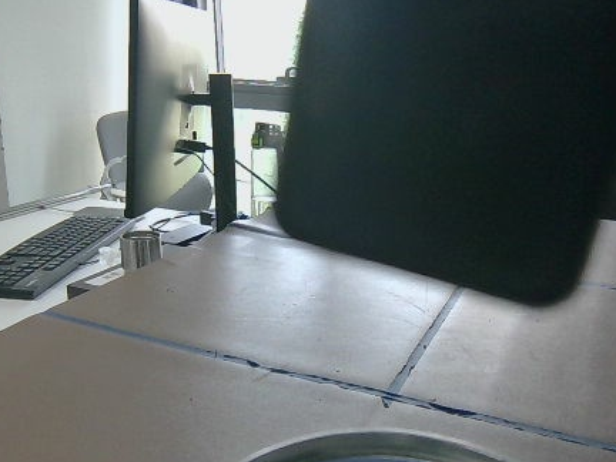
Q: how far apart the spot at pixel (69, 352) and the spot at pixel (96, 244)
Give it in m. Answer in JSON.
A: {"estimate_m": 0.65}
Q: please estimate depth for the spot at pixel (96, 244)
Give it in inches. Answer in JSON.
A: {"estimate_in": 50}
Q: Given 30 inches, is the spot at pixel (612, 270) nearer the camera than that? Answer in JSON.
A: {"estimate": false}
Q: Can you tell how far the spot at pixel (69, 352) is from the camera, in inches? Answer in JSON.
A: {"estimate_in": 25}
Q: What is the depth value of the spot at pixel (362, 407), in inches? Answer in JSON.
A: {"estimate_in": 22}
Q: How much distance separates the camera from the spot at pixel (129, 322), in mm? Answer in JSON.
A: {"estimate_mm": 714}
